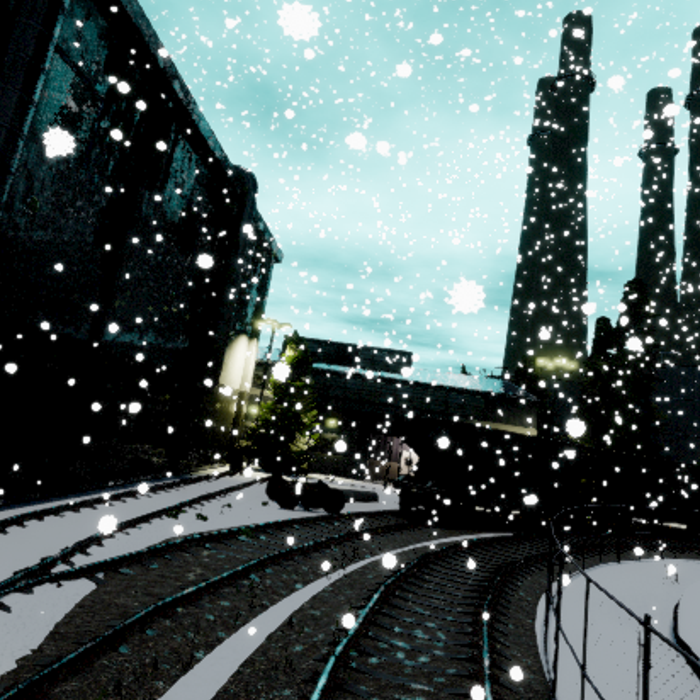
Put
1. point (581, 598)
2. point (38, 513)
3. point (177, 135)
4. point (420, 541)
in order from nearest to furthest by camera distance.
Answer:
1. point (38, 513)
2. point (581, 598)
3. point (420, 541)
4. point (177, 135)

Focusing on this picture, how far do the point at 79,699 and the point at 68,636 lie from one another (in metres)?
1.73

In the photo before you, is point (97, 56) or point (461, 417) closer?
point (97, 56)

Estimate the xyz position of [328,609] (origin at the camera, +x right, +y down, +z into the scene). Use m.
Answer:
(-0.39, 4.85, 10.77)

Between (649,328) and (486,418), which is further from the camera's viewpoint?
(649,328)

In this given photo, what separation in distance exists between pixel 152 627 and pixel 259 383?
34371 mm

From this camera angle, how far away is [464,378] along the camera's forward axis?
4980 centimetres

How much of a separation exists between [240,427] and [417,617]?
2918 centimetres

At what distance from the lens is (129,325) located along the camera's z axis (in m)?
21.9

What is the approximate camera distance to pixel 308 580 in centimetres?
1279

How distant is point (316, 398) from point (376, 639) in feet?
107

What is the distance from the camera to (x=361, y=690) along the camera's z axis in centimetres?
753

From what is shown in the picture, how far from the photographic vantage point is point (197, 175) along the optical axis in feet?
85.2

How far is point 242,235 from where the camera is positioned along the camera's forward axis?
1126 inches

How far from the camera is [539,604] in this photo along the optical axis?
45.4 feet

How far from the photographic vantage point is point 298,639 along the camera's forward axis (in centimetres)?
909

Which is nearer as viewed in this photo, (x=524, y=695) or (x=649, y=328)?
(x=524, y=695)

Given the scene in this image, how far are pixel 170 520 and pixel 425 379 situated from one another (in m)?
29.3

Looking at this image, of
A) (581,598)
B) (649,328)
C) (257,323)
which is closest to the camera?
(581,598)

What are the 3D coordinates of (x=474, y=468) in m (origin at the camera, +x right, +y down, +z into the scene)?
(5.50, 5.07, 24.30)

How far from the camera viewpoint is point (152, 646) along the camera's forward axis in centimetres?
799

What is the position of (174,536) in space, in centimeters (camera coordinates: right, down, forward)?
(-473, 494, 1526)

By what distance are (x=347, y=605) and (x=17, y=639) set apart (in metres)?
5.65
